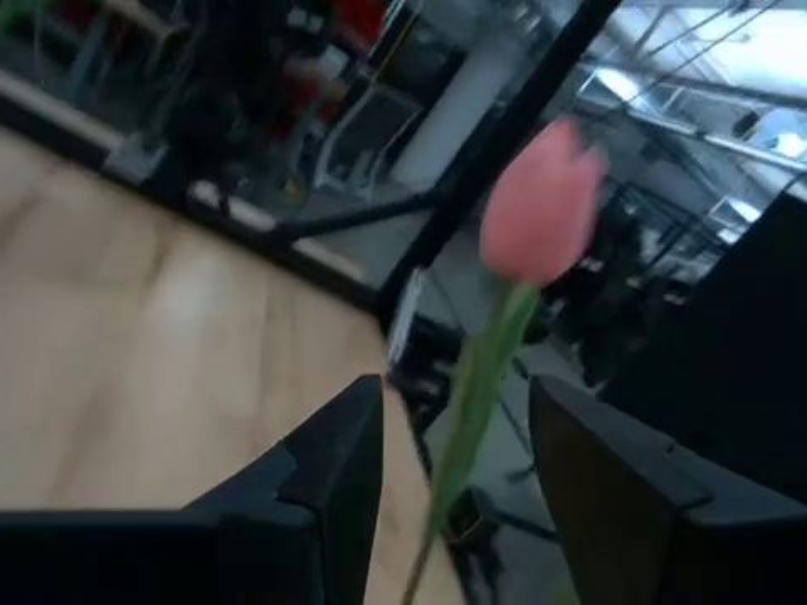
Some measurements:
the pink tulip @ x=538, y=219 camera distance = 16.5 cm.
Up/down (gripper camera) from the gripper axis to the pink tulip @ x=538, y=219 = Up.
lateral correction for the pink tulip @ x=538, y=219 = Right by 2.8 cm.
